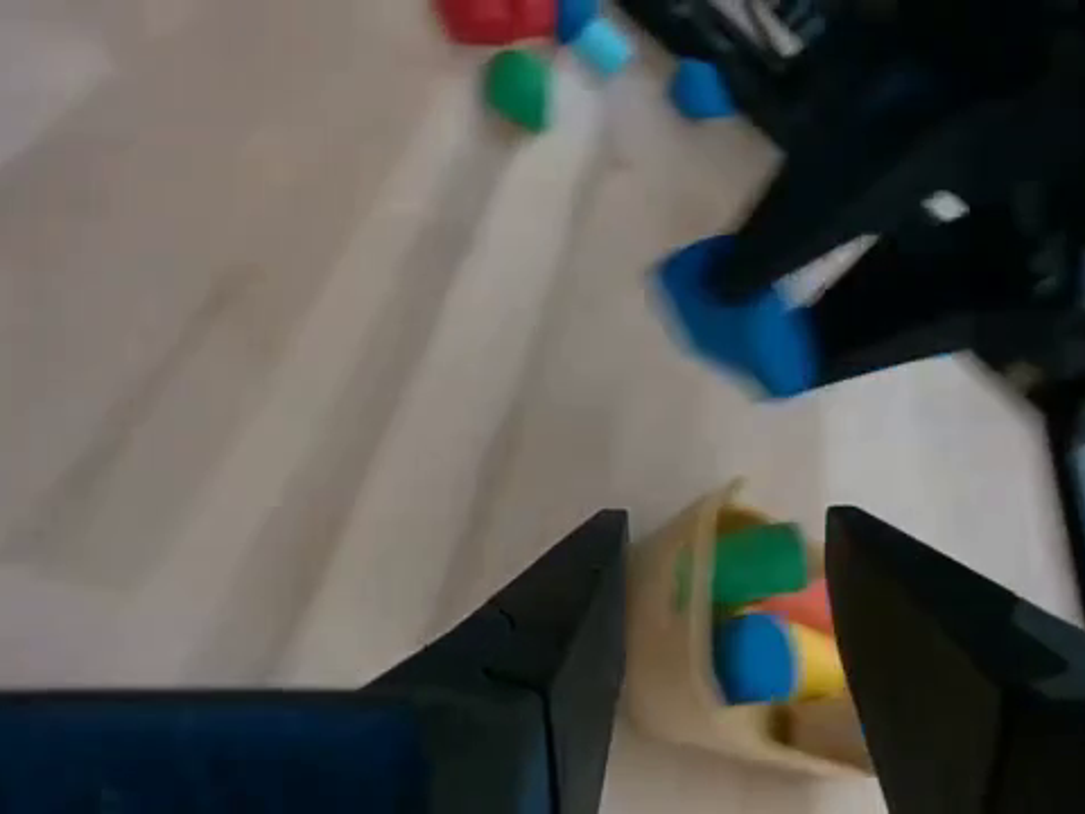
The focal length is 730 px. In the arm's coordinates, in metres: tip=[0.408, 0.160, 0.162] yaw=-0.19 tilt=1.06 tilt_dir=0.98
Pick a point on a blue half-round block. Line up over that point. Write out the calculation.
Blue half-round block: at (758, 677)
Spot straight below the gripper: (371, 713)
Offset right in the image ~ 0.112 m
Offset up in the image ~ 0.015 m
Image right, in the arm's axes = (cos(yaw), sin(yaw)) = (cos(-0.19), sin(-0.19)) = (0.982, -0.189)
Image up, in the arm's axes = (-sin(yaw), cos(yaw)) = (0.189, 0.982)
Move = offset right * image right + offset up * image up = 0.112 * (0.982, -0.189) + 0.015 * (0.189, 0.982) = (0.113, -0.006) m
Goal = tip + move = (0.408, 0.160) + (0.113, -0.006) = (0.521, 0.154) m
Distance to move = sqrt(0.113**2 + (-0.006)**2) = 0.113 m
Lined up before moving (within 0.02 m)? 0.113 >= 0.02, so no
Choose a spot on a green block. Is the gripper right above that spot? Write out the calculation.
Green block: at (516, 75)
Spot straight below the gripper: (371, 713)
Offset right in the image ~ 0.002 m
Offset up in the image ~ 0.304 m
Image right, in the arm's axes = (cos(yaw), sin(yaw)) = (cos(-0.19), sin(-0.19)) = (0.982, -0.189)
Image up, in the arm's axes = (-sin(yaw), cos(yaw)) = (0.189, 0.982)
Move = offset right * image right + offset up * image up = 0.002 * (0.982, -0.189) + 0.304 * (0.189, 0.982) = (0.059, 0.298) m
Goal = tip + move = (0.408, 0.160) + (0.059, 0.298) = (0.467, 0.458) m
Distance to move = sqrt(0.059**2 + 0.298**2) = 0.304 m
Lined up (within 0.02 m)? 0.304 >= 0.02, so no
